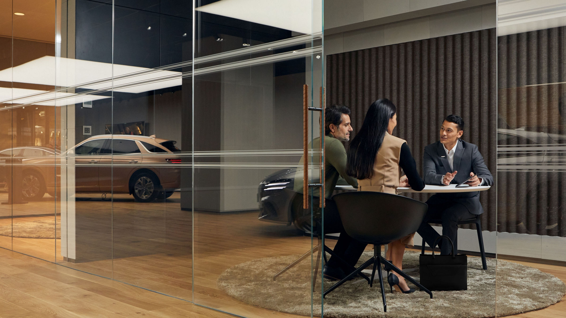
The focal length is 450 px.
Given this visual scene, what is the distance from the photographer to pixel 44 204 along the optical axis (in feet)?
17.1

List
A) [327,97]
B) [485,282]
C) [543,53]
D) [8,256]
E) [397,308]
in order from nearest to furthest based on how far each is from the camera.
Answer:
[543,53] → [397,308] → [485,282] → [8,256] → [327,97]

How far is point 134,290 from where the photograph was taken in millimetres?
3562

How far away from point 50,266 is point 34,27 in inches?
112

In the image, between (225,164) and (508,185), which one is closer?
(508,185)

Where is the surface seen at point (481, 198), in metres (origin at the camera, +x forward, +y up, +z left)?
(5.09, -0.44, -2.23)

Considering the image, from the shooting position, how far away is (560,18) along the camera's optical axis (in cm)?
240

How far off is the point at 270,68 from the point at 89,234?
261 centimetres

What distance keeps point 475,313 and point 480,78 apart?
314cm

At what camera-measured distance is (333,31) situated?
629 cm

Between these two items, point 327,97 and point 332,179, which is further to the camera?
point 327,97

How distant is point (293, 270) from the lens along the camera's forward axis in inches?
102

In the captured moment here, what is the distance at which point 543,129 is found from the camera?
2.47 meters

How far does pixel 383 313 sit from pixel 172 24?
2.77 meters

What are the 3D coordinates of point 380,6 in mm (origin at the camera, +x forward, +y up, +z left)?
(5617, 1895, -1216)

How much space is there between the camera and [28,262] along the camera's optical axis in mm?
4734

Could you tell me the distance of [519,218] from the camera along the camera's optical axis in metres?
2.45

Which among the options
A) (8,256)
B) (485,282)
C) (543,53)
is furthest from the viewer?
(8,256)

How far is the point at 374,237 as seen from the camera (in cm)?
307

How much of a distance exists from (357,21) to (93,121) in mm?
3485

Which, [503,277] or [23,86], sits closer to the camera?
[503,277]

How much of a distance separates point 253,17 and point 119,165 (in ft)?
6.51

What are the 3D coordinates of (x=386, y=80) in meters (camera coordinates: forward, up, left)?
(5.86, 1.02, -1.34)
